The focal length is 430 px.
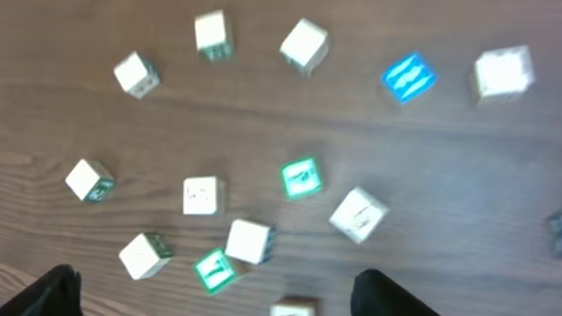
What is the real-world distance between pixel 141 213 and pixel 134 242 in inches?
1.70

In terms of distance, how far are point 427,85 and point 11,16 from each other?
0.504 metres

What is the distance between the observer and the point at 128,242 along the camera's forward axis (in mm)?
417

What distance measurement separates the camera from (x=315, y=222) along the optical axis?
38.0cm

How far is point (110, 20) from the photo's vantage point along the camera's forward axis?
1.534ft

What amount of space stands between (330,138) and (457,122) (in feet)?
0.336

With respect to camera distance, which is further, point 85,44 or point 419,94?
point 85,44

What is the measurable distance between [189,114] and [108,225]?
0.459 ft

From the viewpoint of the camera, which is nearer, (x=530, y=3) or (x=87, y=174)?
(x=530, y=3)

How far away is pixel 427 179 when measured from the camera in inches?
14.37

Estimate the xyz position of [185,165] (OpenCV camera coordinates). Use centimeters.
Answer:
(-9.4, 0.7, 41.7)

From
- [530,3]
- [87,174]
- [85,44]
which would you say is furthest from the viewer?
[85,44]

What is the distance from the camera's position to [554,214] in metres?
0.342

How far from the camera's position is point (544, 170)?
348 millimetres

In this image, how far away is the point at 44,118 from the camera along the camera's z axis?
467mm

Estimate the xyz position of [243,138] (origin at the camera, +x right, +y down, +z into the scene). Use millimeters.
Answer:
(-36, -18, 407)

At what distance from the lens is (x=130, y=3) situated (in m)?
0.465

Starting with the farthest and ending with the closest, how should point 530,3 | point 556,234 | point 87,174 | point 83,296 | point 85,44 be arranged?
point 85,44 → point 87,174 → point 530,3 → point 556,234 → point 83,296

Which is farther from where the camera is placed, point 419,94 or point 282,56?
point 282,56

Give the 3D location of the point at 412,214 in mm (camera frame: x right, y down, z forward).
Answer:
(104, 45, 364)

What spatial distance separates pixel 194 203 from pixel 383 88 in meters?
0.193

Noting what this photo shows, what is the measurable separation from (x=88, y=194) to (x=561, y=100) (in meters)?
0.412

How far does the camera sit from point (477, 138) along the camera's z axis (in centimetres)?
36.2
